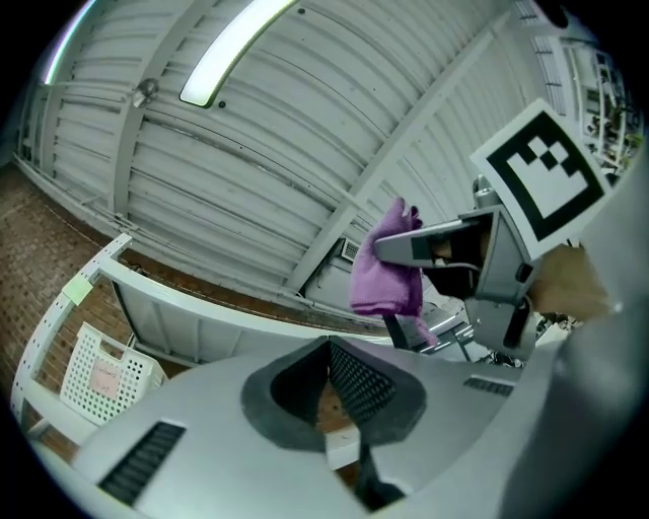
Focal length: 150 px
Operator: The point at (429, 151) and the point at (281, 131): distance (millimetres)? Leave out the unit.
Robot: 1371
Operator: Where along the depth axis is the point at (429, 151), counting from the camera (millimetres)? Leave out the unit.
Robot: 1129
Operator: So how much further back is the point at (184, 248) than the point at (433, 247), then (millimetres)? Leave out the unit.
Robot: 1135
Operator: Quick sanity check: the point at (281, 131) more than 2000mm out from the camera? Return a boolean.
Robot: False
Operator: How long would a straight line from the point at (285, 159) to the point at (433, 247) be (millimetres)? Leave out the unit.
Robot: 1258
